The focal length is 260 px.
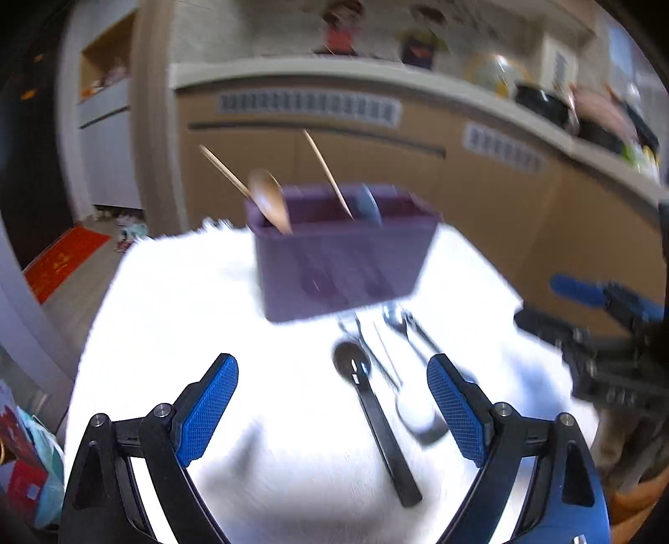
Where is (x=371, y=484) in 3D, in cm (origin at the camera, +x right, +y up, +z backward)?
(2.8, -14.7, -14.6)

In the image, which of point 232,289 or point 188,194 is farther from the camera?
point 188,194

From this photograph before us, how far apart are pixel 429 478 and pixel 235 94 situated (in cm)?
97.4

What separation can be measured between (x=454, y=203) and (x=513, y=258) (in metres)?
0.315

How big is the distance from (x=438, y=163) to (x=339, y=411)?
0.707 m

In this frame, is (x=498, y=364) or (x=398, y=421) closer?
(x=398, y=421)

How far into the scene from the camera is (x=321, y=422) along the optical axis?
0.603 ft

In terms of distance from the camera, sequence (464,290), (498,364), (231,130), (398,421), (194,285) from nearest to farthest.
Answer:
(398,421)
(498,364)
(194,285)
(464,290)
(231,130)

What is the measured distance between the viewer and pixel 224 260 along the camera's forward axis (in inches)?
12.55

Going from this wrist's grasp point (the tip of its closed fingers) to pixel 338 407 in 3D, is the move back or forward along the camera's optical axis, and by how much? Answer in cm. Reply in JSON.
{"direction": "forward", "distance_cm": 6.4}

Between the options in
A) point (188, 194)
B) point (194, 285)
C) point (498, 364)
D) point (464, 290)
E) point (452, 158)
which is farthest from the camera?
point (188, 194)

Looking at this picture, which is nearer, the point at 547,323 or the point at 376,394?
the point at 547,323

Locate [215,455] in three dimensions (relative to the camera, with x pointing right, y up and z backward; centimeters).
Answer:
(-8.8, -12.8, -14.8)

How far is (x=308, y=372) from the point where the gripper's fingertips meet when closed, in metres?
0.099

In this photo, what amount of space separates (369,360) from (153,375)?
20.6 cm

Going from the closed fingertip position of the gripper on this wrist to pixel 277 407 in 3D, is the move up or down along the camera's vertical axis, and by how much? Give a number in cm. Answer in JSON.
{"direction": "down", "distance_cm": 6.4}

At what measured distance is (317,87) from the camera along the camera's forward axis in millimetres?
575

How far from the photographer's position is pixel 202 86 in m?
0.601

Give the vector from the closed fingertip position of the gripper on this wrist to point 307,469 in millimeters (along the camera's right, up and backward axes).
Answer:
(-19, -99, -22)

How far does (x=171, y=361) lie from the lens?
20.0 cm

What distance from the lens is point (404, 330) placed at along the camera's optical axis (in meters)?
0.264

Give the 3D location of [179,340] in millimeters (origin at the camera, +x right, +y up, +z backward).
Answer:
(-152, -55, -219)

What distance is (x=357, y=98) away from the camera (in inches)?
22.79

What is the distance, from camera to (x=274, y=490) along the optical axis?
136mm

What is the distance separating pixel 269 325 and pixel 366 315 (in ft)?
0.339

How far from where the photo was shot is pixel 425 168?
0.665 m

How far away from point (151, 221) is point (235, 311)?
940mm
